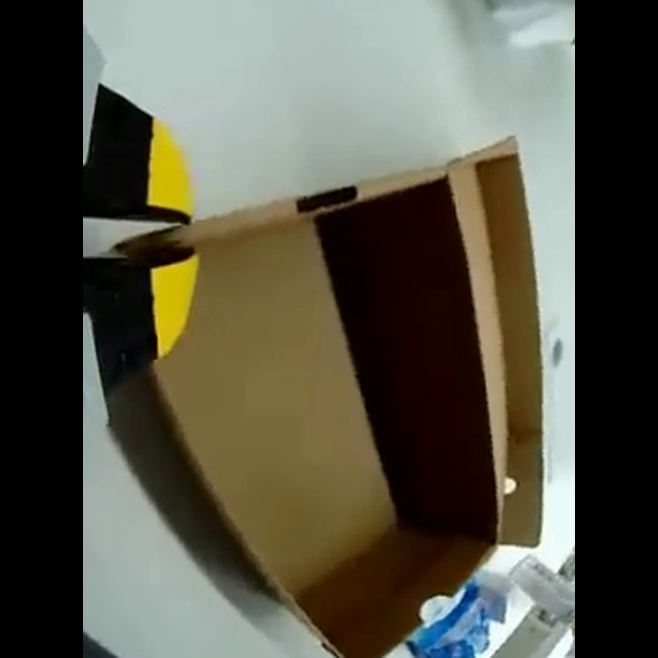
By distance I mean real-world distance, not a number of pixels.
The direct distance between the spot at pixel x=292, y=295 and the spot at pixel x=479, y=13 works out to 39.4 centimeters.
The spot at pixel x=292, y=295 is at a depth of 23.3 centimeters.
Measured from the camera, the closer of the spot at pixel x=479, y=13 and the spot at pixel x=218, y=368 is the spot at pixel x=218, y=368.
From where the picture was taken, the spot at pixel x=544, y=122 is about 42.2 centimeters away.
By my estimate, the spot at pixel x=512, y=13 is 32.0 centimeters from the camera.
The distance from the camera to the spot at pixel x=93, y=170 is 6.3 centimeters.
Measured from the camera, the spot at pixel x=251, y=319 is 21.6 centimeters away.
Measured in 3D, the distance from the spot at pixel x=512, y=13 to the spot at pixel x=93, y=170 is 50.0 centimeters.
